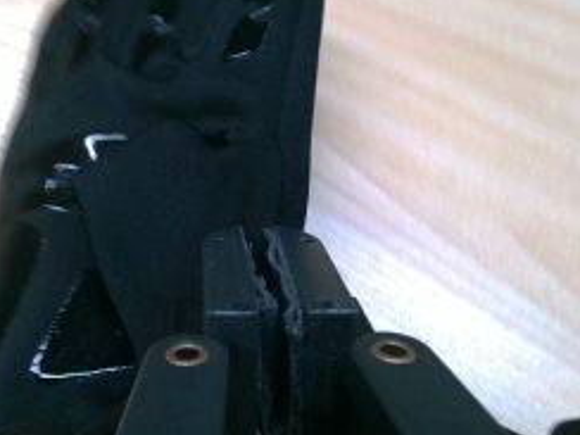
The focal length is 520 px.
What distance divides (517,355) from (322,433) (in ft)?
0.328

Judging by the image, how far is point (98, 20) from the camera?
17.5 centimetres

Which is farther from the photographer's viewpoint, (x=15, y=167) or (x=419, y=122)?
(x=419, y=122)

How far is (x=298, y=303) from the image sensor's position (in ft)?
0.262

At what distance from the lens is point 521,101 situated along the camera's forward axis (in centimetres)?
20.4

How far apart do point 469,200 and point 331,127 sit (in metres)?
0.052

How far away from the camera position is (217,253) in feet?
0.322

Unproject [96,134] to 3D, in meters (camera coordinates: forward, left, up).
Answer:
(0.158, 0.062, 0.027)

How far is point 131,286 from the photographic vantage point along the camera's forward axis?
0.123 m

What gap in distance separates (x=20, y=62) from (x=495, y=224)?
173 millimetres

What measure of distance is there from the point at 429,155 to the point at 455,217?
2.4 cm

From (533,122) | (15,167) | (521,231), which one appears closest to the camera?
(15,167)

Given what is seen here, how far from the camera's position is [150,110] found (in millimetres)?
163

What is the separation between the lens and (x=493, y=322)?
16.2cm

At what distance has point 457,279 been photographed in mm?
166

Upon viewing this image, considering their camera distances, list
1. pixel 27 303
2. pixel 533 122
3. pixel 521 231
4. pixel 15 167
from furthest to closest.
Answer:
1. pixel 533 122
2. pixel 521 231
3. pixel 15 167
4. pixel 27 303

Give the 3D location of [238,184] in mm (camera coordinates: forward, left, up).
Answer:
(143, 14, 9)

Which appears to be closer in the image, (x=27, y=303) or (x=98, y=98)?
(x=27, y=303)

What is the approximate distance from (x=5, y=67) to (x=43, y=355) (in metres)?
0.115

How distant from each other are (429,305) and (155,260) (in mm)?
83

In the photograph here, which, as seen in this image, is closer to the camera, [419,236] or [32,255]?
[32,255]

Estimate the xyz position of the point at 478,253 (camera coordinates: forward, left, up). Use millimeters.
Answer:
(172, -58, -11)

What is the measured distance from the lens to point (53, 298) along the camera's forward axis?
0.398 feet
